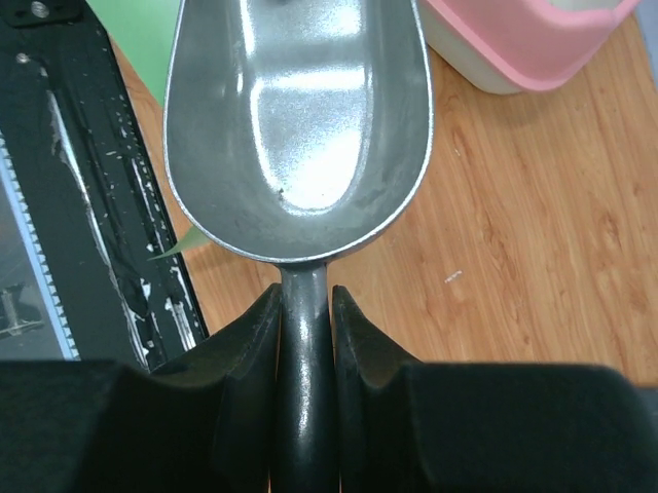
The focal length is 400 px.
| the point at <110, 192> z-depth | 406 mm |
| the point at <81, 165> z-depth | 400 mm |
| the point at <193, 101> z-depth | 127 mm |
| the point at <415, 113> z-depth | 126 mm |
| the point at <425, 313> z-depth | 484 mm |
| the point at <389, 255> z-depth | 476 mm |
| camera depth of the point at <527, 144> | 528 mm |
